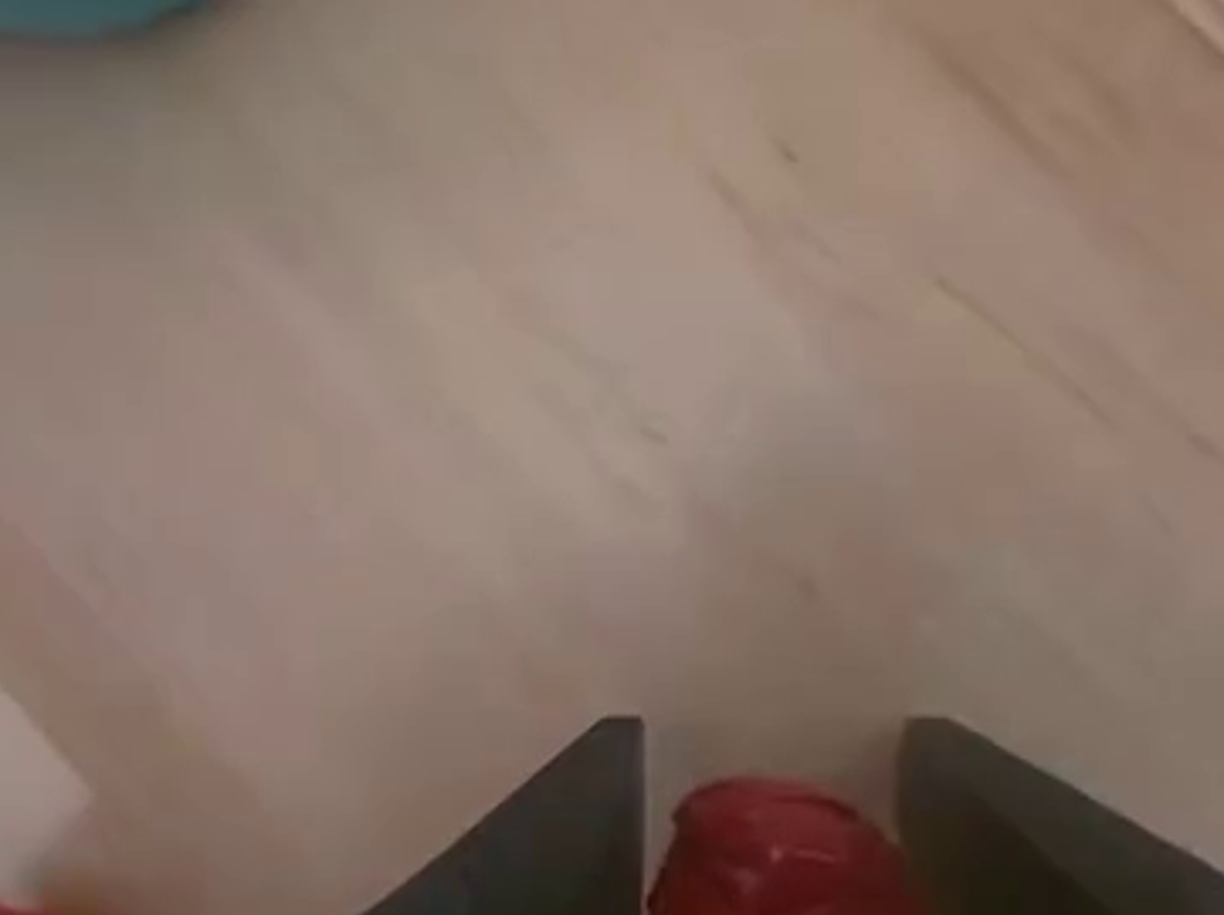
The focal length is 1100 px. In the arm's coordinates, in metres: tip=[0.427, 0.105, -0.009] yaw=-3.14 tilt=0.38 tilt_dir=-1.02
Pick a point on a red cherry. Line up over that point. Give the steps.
Red cherry: pixel (774, 896)
Spot straight below the gripper: (795, 748)
Gap right in the image ≈ 0.000 m
Gap up in the image ≈ -0.010 m
Image right, in the arm's axes = (cos(yaw), sin(yaw)) = (cos(-3.14), sin(-3.14)) = (-1.000, -0.002)
Image up, in the arm's axes = (-sin(yaw), cos(yaw)) = (0.002, -1.000)
Move = gap right * image right + gap up * image up = 0.000 * (-1.000, -0.002) + (-0.010) * (0.002, -1.000) = (0.000, 0.010) m
Goal = tip + move = (0.427, 0.105) + (0.000, 0.010) = (0.427, 0.115) m
Distance to move = sqrt(0.000^2 + 0.010^2) = 0.010 m
Already lined up (within 0.02 m)? 0.010 < 0.02, so yes
